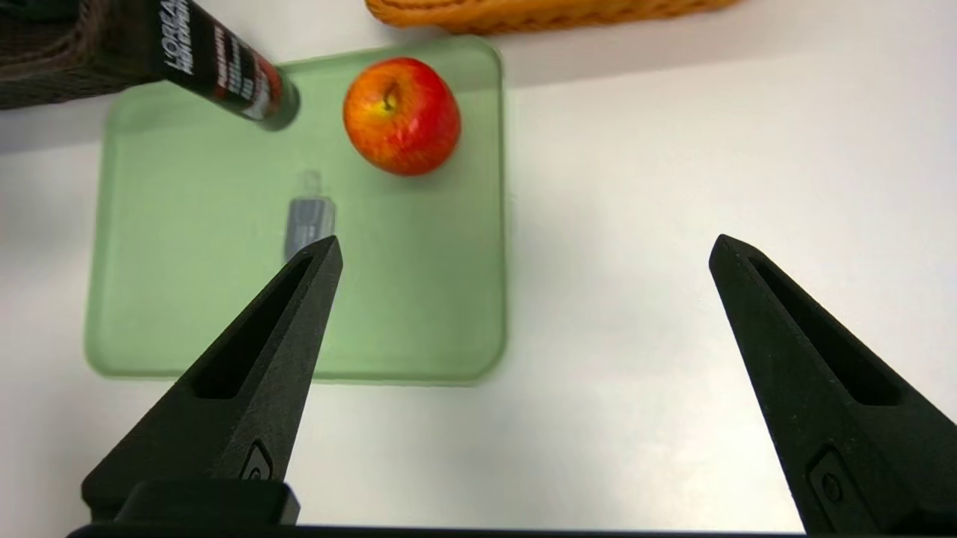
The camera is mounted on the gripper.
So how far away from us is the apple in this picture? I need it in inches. Around 12.5 in
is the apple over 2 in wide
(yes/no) Yes
